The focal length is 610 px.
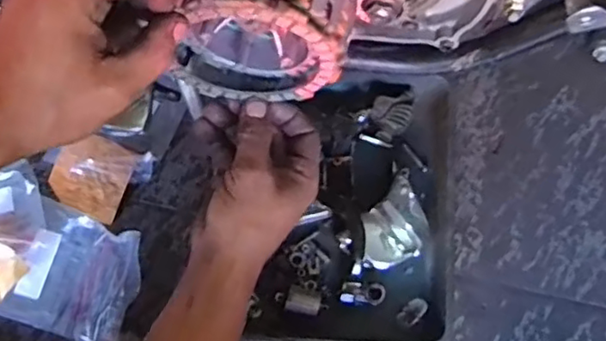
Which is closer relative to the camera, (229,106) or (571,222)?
(229,106)

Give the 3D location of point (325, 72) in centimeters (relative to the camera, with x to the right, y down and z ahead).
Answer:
(1.4, -6.3, 40.5)

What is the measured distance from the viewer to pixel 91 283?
71.1 centimetres

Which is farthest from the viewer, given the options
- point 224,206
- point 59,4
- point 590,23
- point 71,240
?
point 71,240

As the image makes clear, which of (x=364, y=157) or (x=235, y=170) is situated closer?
(x=235, y=170)

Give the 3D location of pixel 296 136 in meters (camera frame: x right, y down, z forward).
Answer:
(-0.005, -0.025, 0.462)

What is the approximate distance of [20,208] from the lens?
0.746m

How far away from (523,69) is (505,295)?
1.004 ft

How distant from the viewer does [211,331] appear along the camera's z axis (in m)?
0.408

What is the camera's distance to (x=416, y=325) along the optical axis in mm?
713

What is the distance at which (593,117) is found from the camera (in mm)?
832

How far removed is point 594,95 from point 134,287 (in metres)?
0.647

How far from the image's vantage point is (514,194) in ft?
2.634

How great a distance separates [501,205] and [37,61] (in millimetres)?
634

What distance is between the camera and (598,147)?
821mm

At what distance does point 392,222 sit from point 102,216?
0.358m

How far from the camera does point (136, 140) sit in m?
0.761

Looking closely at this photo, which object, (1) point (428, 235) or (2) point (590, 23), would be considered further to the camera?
(1) point (428, 235)

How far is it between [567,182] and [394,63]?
0.421m

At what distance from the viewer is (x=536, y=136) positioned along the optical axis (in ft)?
2.699

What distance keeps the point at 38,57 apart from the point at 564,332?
0.684 metres

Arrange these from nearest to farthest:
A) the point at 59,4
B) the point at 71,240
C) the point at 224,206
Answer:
1. the point at 59,4
2. the point at 224,206
3. the point at 71,240

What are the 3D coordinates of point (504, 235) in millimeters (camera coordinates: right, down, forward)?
(255, 85, 783)
